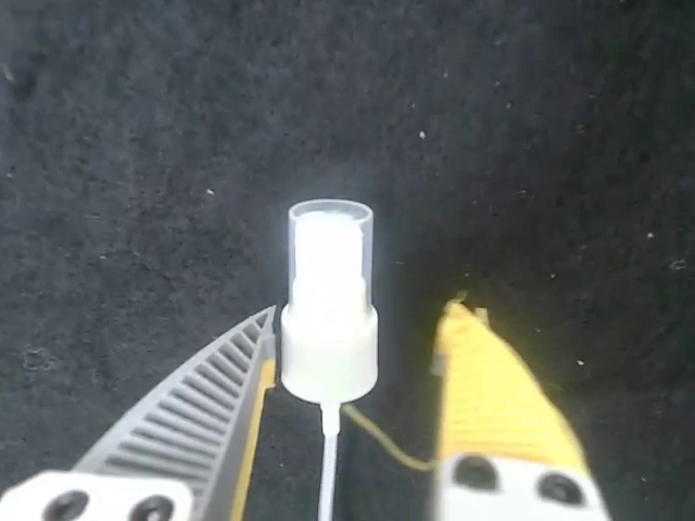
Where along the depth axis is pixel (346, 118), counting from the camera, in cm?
12.0
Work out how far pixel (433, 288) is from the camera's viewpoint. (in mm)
137
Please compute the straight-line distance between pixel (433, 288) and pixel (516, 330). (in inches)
1.1
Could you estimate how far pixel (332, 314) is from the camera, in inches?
4.5
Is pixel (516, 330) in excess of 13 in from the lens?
no
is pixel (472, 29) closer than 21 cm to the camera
yes
